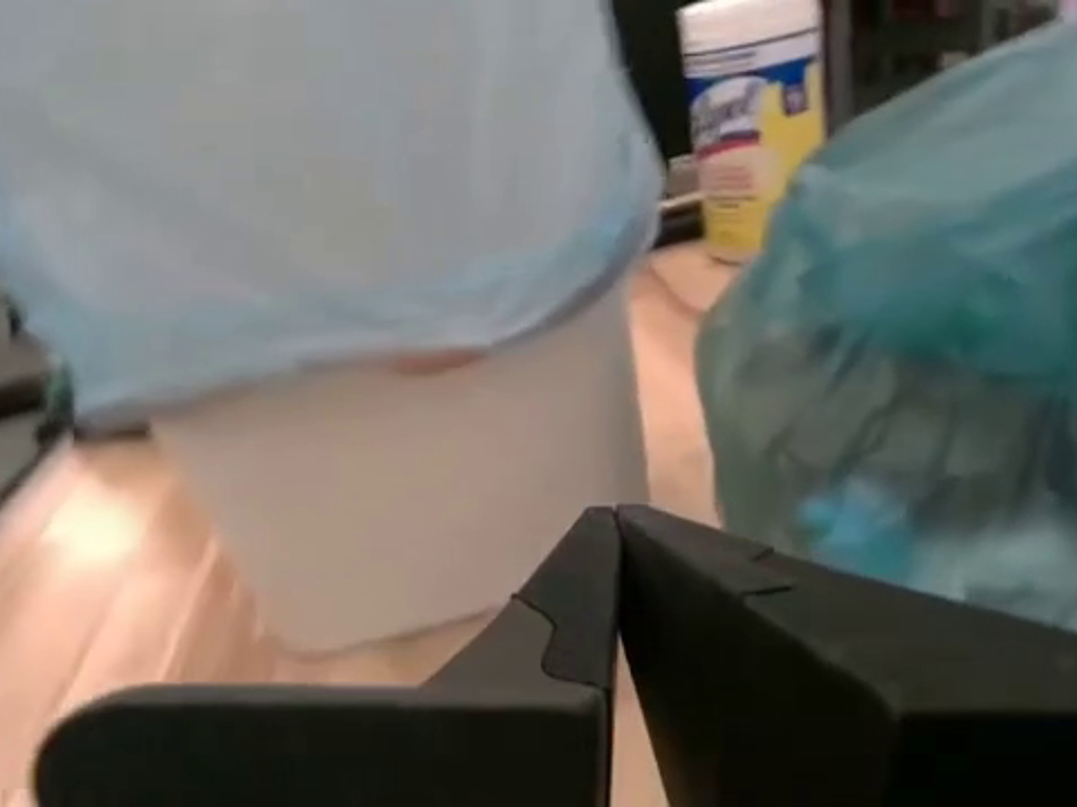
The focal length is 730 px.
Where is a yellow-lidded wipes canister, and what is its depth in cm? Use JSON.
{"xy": [748, 36], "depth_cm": 55.7}
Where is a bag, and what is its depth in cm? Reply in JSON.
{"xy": [274, 187], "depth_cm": 21.2}
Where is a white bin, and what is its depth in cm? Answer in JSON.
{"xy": [393, 489], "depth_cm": 28.0}
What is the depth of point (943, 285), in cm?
18.7
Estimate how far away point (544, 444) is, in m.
0.284
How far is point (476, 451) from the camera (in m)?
0.278
